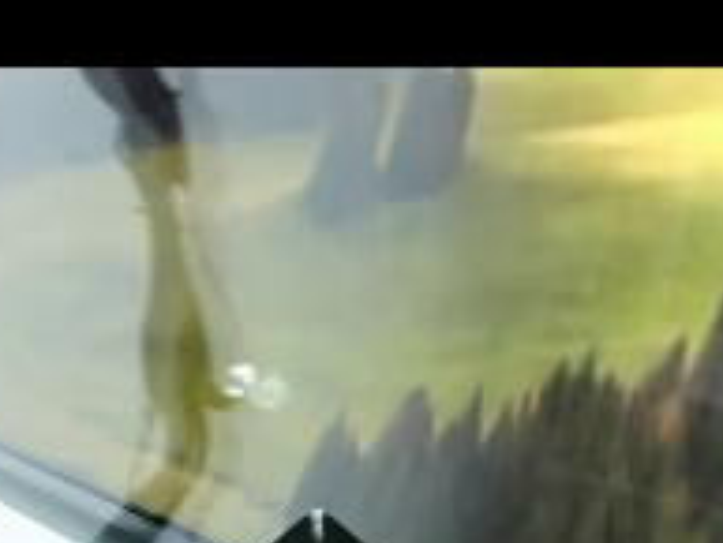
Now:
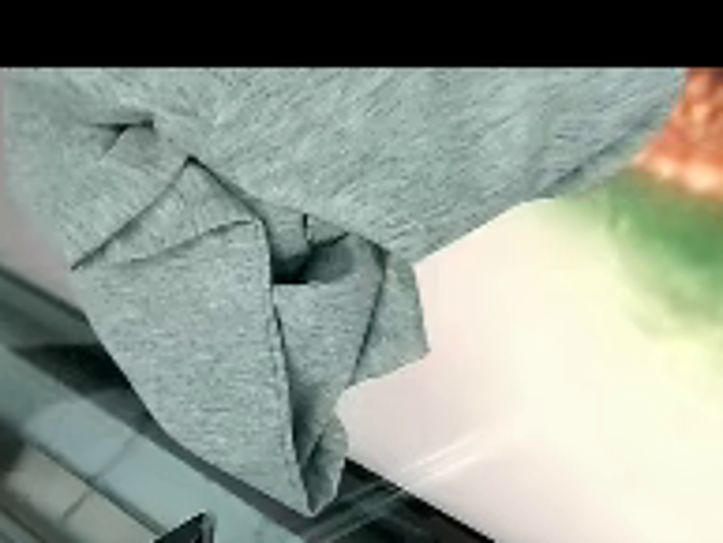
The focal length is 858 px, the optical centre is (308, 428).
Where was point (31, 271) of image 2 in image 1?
[114, 485]
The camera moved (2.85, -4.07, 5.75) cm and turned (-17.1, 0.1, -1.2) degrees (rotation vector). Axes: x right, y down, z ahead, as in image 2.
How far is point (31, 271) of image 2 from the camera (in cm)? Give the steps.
Same point in image 1: (114, 485)
Lens distortion: small
Without the rotation = (114, 485) rotated by (17.1, -0.1, 1.2) degrees = (109, 221)
Disparity in x = 109 − 31 = 78 px
Pixels from centre = 109 − 308 = -199 px
Depth = (focal length × move right − pixels from centre × move ahead) ÷ disparity = (858 × 2.85 − (-199) × 5.75) ÷ 78 = (2445.3 − (-1144.25)) ÷ 78 = 3589.55 ÷ 78 = 46.0 cm
